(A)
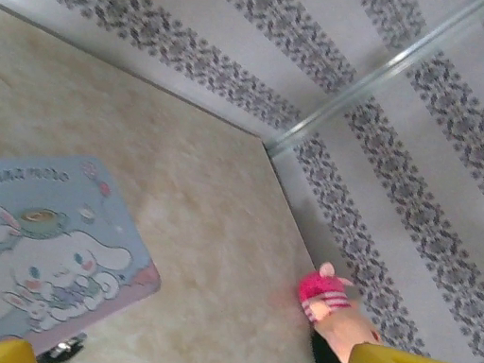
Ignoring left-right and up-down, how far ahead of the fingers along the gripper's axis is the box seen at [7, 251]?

12.5 cm.

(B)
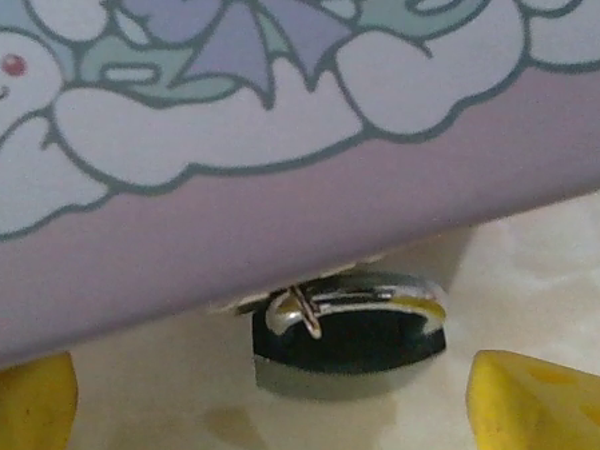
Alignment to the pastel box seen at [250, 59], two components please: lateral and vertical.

Left: 0.2 cm, up: 6.1 cm.

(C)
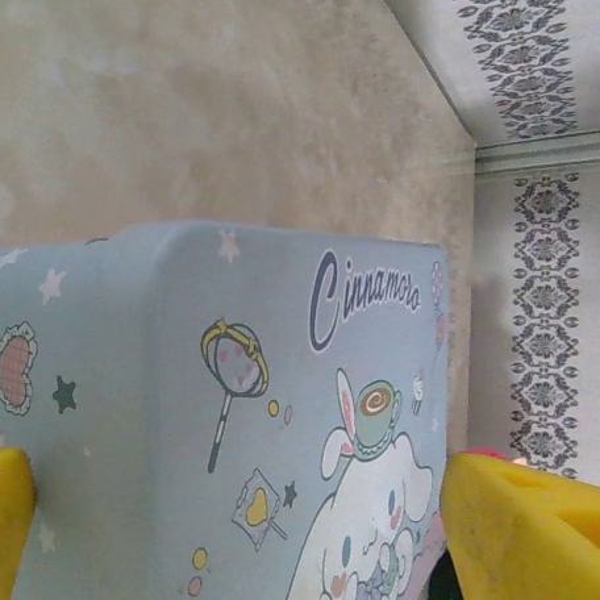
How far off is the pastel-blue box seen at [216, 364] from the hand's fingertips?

2.2 cm.

